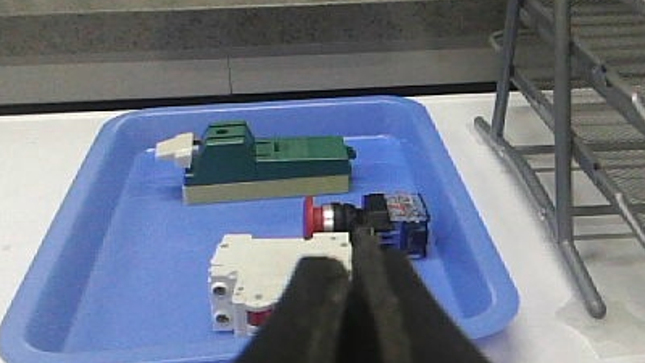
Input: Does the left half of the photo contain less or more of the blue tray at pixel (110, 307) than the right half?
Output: more
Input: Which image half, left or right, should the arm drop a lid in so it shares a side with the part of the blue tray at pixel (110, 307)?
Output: left
